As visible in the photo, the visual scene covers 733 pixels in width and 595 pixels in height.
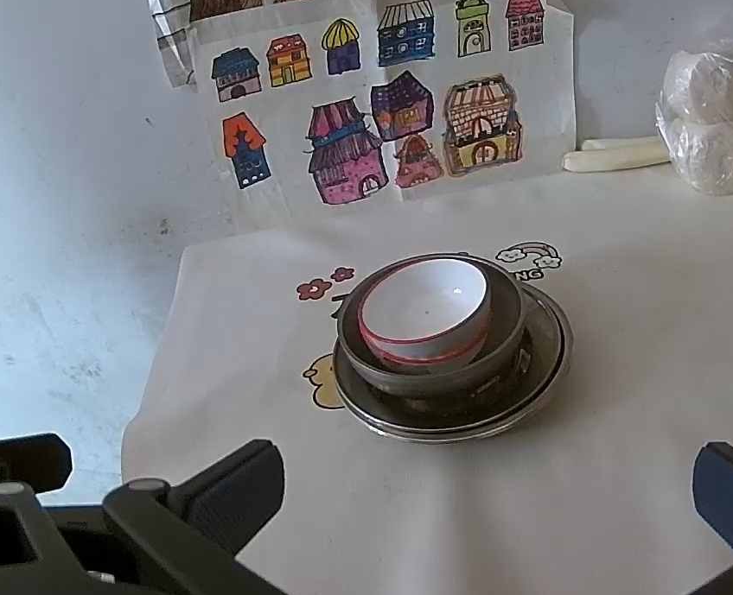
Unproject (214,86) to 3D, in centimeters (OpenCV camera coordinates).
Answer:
(-15.8, -20.8, 61.2)

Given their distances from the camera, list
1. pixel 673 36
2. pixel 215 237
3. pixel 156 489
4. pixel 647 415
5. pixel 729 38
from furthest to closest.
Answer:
pixel 215 237
pixel 673 36
pixel 729 38
pixel 647 415
pixel 156 489

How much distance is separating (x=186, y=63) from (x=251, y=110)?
0.084m

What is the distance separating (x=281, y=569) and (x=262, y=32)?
0.473 m

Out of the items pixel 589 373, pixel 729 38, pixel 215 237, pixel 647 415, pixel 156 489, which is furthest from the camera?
pixel 215 237

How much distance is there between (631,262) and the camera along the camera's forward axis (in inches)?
20.51

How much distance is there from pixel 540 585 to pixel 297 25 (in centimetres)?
51.9

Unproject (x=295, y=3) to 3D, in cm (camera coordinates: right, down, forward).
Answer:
(-7.7, -27.7, 56.7)

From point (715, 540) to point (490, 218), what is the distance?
392 millimetres

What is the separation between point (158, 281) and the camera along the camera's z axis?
748 mm

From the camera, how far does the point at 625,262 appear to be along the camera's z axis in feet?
1.715

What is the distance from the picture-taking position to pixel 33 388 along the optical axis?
846 mm

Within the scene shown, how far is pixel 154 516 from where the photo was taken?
8.2 cm

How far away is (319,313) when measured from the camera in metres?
0.565

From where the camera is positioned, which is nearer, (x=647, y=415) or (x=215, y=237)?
(x=647, y=415)

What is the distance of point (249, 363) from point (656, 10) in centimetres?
52.5

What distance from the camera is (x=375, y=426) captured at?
1.333 ft

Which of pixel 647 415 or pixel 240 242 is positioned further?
pixel 240 242

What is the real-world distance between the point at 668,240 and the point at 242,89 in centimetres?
43.6

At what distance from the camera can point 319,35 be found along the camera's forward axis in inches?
23.05

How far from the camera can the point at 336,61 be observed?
1.976 ft

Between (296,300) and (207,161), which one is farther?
(207,161)

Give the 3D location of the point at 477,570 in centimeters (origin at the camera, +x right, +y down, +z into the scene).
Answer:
(5.8, 15.5, 33.8)
